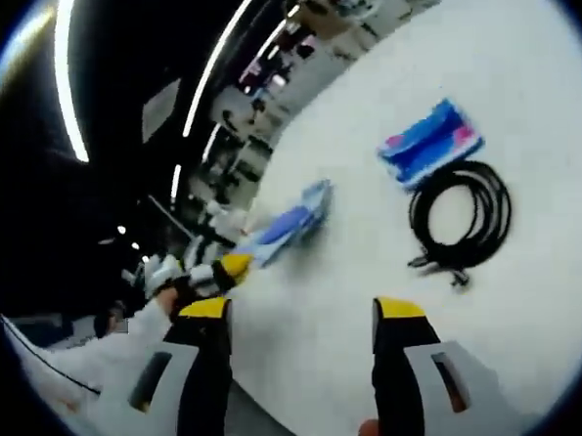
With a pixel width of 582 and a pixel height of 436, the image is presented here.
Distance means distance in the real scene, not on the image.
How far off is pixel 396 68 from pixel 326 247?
0.474 meters

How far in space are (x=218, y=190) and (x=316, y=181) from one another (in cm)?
510.7

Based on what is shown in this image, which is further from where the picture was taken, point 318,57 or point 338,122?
point 318,57

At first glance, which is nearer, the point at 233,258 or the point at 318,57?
the point at 233,258

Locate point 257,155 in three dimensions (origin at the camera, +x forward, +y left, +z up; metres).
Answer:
(4.284, 0.720, 1.330)

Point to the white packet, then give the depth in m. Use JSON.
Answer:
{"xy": [286, 225], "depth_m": 0.326}

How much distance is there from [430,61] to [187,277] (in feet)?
1.971

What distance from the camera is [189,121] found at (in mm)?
4193

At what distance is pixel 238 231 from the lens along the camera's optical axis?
482 millimetres

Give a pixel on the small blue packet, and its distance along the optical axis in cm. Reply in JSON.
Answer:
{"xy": [431, 143], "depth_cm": 20.0}

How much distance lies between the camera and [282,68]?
9.812 ft

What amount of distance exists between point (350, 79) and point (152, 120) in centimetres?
337.0

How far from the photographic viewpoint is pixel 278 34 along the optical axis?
2286 mm

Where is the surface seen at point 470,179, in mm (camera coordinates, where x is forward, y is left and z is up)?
(144, -175, 35)

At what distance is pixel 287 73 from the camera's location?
3055mm

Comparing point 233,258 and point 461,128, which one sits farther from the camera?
point 233,258

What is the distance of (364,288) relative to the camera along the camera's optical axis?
220 millimetres

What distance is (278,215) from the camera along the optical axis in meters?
0.576

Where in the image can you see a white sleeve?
(90,365)

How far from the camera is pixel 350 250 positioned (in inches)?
10.71

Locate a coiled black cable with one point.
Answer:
[462,218]
